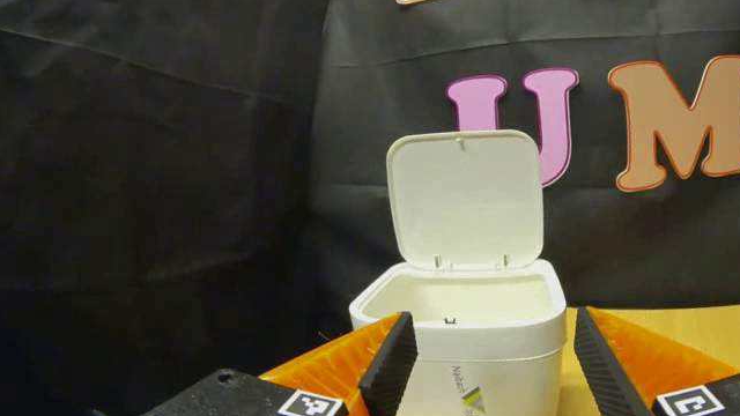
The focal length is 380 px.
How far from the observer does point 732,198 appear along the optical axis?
48.0cm

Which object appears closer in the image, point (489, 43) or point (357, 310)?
point (357, 310)

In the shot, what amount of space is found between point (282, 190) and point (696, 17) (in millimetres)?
1095

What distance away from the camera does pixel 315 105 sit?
40.28 inches

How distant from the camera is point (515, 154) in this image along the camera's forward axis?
40.0 cm

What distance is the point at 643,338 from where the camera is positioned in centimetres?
9.8

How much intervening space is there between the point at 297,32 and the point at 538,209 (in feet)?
2.734

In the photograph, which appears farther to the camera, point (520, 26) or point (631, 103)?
point (520, 26)

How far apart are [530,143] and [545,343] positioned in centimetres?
25.5

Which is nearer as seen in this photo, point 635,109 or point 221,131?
point 635,109

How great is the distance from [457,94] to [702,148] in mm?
581

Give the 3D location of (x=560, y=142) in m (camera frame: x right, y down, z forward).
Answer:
(0.397, -0.150, 0.682)

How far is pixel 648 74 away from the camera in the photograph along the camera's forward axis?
52.9 centimetres

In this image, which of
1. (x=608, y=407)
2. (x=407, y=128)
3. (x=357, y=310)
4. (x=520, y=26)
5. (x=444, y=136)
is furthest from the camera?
(x=407, y=128)

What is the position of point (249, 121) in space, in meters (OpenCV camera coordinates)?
(-0.298, -0.209, 0.823)

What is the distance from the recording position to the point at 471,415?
0.324m

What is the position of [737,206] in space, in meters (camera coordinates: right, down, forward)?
(0.733, 0.046, 0.476)

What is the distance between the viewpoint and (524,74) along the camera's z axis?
0.696 m

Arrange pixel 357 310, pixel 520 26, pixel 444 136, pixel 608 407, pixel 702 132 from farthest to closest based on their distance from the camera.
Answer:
pixel 520 26
pixel 702 132
pixel 444 136
pixel 357 310
pixel 608 407

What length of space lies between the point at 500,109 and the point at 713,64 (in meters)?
0.503

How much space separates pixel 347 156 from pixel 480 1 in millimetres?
580

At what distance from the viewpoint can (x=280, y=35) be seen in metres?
0.846

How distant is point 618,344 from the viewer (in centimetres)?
10.0
